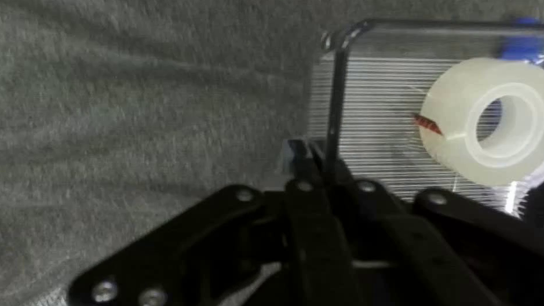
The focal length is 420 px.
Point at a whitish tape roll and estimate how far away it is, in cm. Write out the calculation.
Position in the image: (493, 160)
Opposite edges: (473, 181), (507, 61)
Size in the image = sqrt((507 - 473)^2 + (181 - 61)^2) = 125 px
Real size: about 5.8 cm
Depth = focal length * real size / size in the image = 420 * 5.8 / 125 = 19.5 cm
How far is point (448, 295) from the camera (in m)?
0.08
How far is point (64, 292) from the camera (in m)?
0.24
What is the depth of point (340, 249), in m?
0.09
